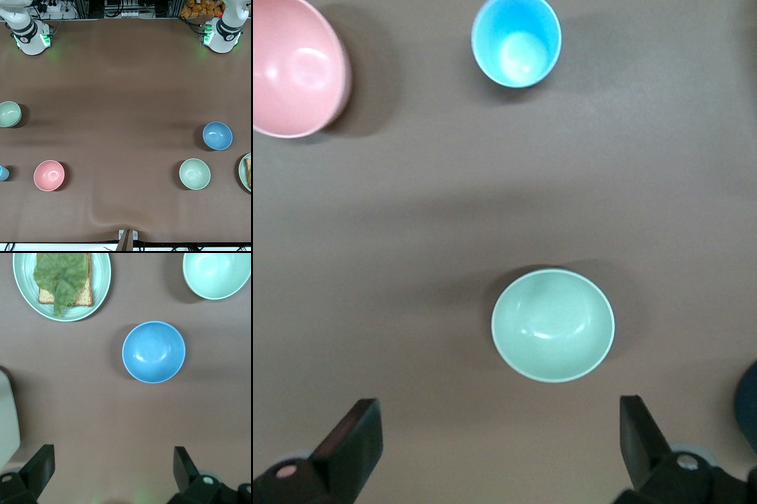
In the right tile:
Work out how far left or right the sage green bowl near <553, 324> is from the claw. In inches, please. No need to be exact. The lateral offset of the sage green bowl near <553, 324> from the gripper fingertips is 2 in to the right.
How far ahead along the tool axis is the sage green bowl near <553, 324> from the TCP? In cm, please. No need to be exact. Looking down the gripper's axis, the fingertips are behind the sage green bowl near <553, 324> by 32 cm.
